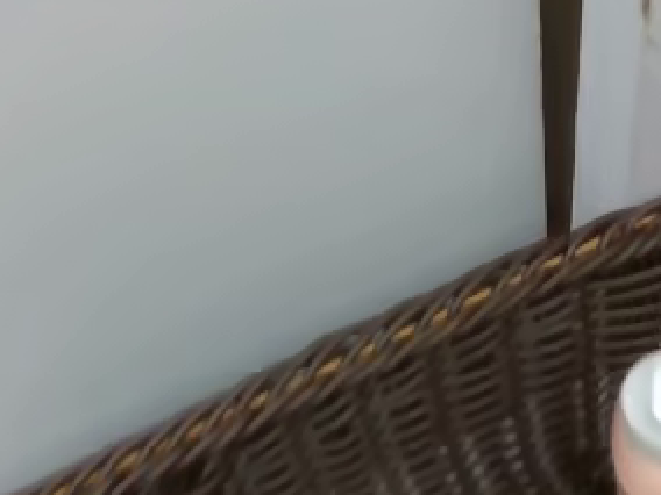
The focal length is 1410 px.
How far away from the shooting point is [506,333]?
0.398 m

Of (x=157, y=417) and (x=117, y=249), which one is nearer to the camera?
(x=117, y=249)

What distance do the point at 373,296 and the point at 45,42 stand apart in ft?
0.493

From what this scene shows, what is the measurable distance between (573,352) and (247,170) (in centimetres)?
11.3

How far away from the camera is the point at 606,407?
43.2 centimetres

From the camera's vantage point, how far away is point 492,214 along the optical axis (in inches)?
16.81

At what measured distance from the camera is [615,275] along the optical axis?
1.315 ft

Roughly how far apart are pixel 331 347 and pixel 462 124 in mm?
72

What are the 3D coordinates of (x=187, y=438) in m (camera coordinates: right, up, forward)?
(-0.039, -0.052, 0.379)

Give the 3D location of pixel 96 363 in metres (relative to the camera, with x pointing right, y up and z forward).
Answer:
(-0.067, -0.034, 0.406)

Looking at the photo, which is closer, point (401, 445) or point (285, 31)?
point (285, 31)

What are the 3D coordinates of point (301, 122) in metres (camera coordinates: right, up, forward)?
(-0.008, 0.032, 0.368)

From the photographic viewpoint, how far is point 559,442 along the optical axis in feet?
1.422

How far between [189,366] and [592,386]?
121 millimetres

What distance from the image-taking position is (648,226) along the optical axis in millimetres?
397

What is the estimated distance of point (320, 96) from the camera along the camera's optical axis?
0.363 metres

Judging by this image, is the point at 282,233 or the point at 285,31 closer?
the point at 285,31

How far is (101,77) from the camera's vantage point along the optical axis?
0.328 m

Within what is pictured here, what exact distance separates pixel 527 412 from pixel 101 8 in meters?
0.184

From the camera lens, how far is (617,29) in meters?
0.372

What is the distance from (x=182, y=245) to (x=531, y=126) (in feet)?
0.347
